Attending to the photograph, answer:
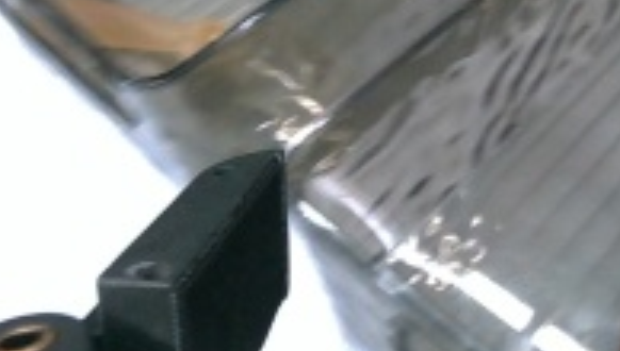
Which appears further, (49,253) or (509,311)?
(49,253)

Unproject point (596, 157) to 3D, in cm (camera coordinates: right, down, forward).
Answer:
(9.2, -0.5, 21.2)

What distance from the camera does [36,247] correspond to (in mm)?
241

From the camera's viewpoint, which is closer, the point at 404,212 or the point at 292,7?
the point at 292,7

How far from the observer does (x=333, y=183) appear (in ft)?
0.54

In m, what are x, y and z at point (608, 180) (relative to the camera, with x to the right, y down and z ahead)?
(0.094, 0.002, 0.207)

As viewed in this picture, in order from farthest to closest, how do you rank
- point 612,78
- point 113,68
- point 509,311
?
1. point 612,78
2. point 509,311
3. point 113,68

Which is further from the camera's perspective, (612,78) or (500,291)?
(612,78)

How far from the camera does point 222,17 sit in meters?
0.28

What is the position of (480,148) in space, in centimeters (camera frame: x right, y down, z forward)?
(5.4, -0.8, 21.3)

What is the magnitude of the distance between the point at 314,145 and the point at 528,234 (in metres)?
0.09

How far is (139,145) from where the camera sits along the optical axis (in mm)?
241

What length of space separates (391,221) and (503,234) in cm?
3.5

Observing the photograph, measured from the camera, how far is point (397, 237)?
0.679 feet

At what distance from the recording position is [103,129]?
0.26 meters

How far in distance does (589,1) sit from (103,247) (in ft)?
0.57

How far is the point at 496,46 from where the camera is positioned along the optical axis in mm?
183

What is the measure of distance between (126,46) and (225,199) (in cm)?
19.0

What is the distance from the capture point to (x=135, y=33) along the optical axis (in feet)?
0.86

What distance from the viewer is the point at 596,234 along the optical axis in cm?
19.8

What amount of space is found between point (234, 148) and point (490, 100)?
0.243 ft

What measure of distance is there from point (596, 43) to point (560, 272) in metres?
0.09

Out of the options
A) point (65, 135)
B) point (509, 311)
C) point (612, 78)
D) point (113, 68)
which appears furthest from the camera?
point (65, 135)
